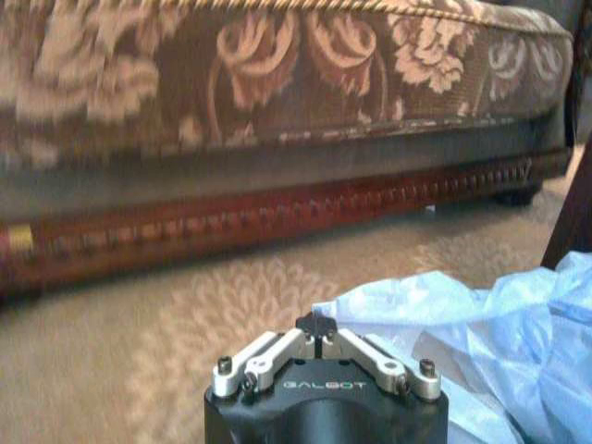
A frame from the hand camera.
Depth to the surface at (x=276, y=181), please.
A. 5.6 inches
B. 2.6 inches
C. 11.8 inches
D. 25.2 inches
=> D
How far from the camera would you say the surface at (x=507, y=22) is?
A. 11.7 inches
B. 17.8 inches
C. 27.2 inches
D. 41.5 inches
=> C
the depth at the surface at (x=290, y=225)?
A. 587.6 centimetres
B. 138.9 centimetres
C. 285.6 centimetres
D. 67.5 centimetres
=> D
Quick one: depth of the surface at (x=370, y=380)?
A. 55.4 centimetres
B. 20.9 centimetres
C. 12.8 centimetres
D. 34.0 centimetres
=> C
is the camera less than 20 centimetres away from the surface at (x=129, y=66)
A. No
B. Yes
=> A
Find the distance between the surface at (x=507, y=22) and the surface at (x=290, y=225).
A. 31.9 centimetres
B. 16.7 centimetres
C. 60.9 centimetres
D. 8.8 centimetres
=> C
